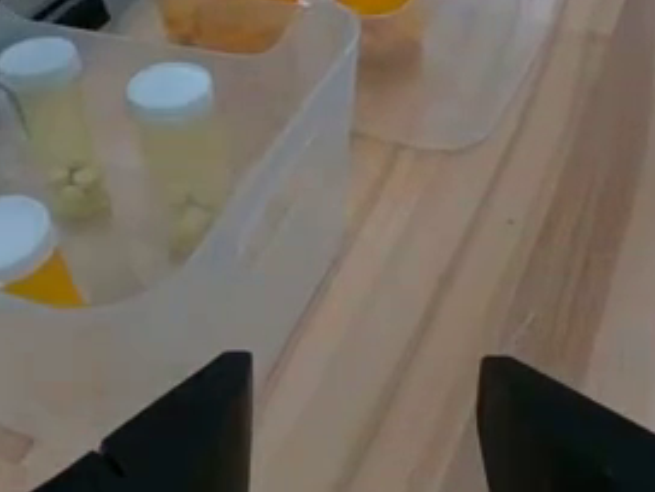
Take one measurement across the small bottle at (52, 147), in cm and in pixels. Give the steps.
Physical span ≈ 6.8 cm
Endpoints: (30, 39), (68, 221)
Span in pixels = √((68 - 30)² + (221 - 39)²) = 186 px
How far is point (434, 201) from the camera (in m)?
0.295
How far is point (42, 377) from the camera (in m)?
0.192
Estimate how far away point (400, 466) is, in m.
0.218
